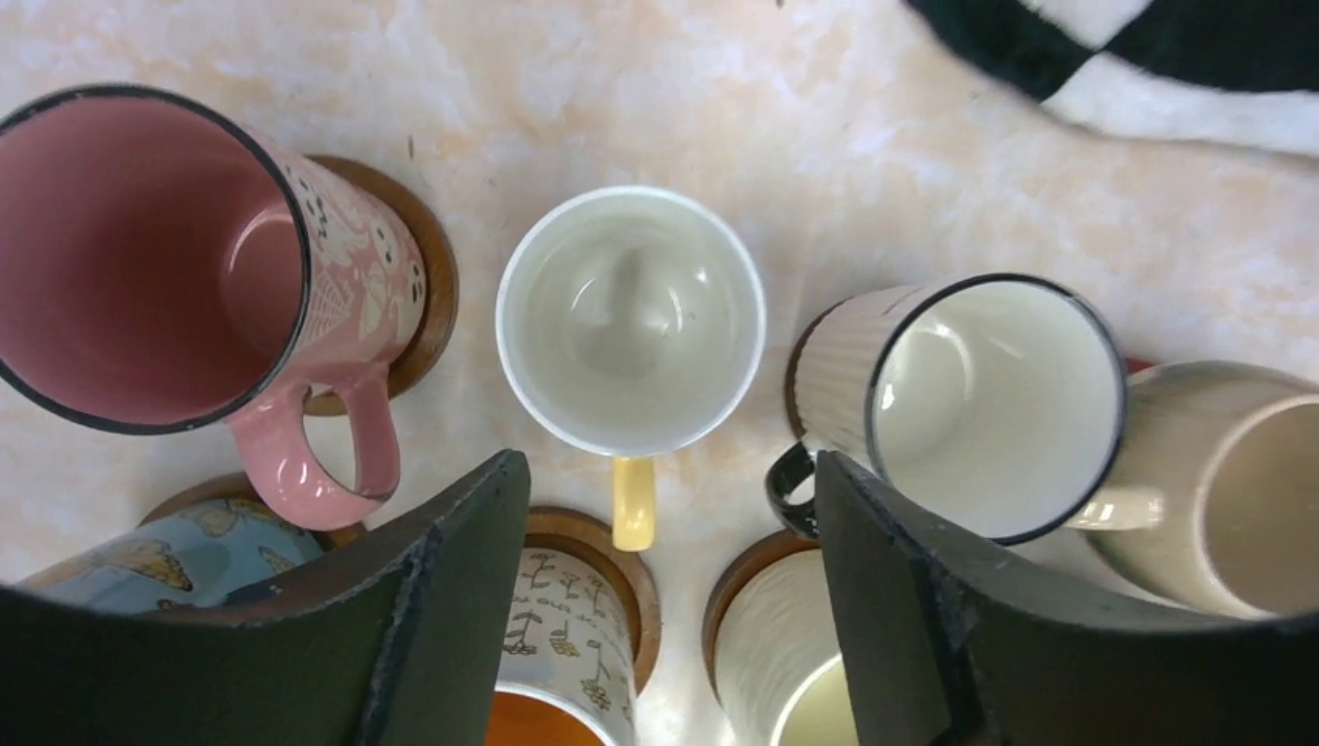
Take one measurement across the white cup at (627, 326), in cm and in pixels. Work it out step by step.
Physical size ~ 8.1 cm
Edge pixels: (558, 436), (702, 207)
Size in pixels = sqrt((702 - 558)**2 + (436 - 207)**2) = 271 px
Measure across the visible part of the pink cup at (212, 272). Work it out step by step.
Physical size ~ 8.1 cm
Edge pixels: (139, 433), (271, 145)
Size in pixels = sqrt((271 - 139)**2 + (433 - 145)**2) = 317 px
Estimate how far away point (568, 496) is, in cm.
30.8
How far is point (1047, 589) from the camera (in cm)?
7.2
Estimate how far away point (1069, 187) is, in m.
0.317
